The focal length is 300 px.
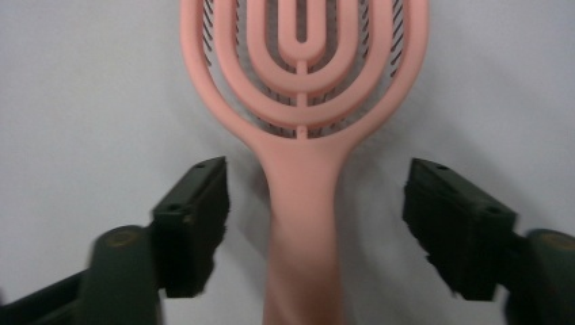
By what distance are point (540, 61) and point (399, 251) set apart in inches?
3.65

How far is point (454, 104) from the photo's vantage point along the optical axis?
114 millimetres

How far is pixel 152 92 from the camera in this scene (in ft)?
0.40

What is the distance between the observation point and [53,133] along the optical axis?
12.2 cm

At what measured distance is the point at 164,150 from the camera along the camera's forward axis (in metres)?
0.12

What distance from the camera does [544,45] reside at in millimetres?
115

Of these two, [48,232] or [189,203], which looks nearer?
[189,203]

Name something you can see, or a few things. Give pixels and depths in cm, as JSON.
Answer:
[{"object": "brush", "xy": [303, 75], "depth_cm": 8.8}]

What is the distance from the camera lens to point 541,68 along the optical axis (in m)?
0.11

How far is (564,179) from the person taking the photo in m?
0.11

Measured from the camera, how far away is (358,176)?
11.3 centimetres

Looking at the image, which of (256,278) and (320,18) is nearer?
(320,18)

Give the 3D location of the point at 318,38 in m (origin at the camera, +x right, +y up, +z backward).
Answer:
(0.009, 0.037, -0.087)

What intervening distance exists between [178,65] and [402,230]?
0.363 ft

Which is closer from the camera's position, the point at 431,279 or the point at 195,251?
the point at 195,251

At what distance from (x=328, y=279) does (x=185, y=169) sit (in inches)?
2.70

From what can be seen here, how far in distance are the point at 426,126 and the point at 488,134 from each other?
2.4 cm

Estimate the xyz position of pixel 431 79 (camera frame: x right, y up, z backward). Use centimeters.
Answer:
(5.7, 3.3, -11.6)
